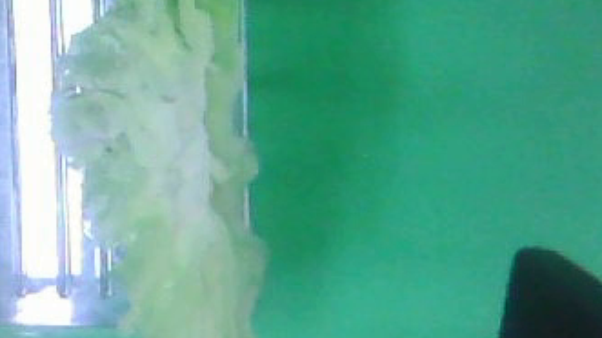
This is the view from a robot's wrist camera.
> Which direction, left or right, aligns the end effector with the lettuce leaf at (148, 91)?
Left.
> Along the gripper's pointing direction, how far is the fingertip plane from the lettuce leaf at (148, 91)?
Roughly 10.5 cm.
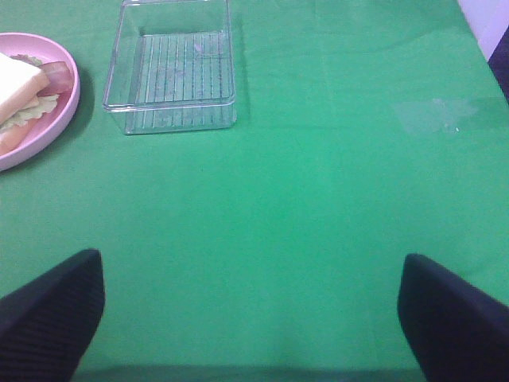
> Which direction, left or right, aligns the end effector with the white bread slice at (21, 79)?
Left.
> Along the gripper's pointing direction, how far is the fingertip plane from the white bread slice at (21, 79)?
Roughly 34.8 cm.
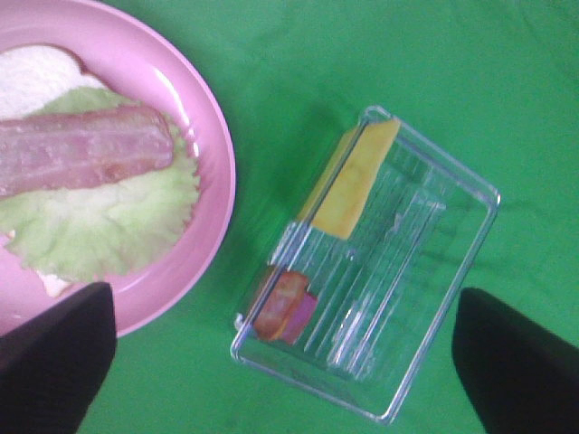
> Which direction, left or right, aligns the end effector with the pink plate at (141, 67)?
Left.
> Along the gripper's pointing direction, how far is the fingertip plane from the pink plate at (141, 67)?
Roughly 19.5 cm.
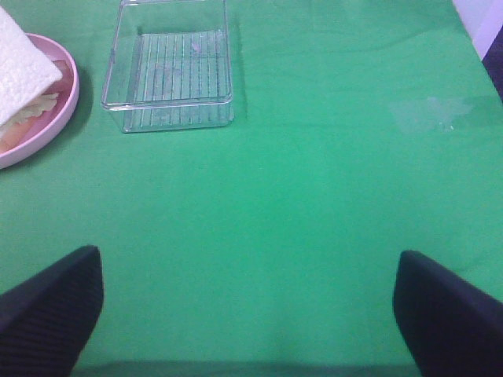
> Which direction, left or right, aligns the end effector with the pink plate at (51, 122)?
Left.
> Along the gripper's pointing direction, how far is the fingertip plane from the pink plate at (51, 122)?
Roughly 29.4 cm.
